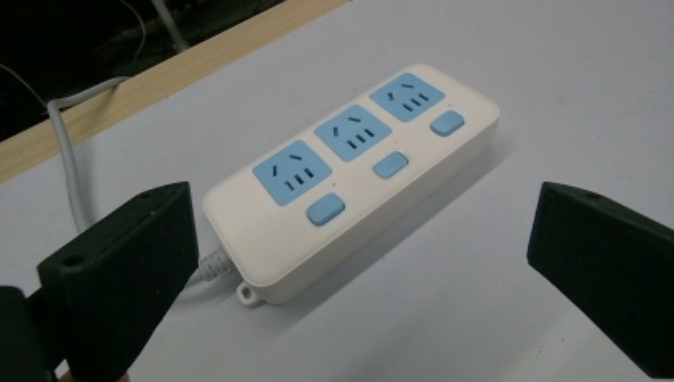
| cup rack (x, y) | Not found. |
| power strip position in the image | <350, 174> |
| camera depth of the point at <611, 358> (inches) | 5.6 |
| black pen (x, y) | Not in frame. |
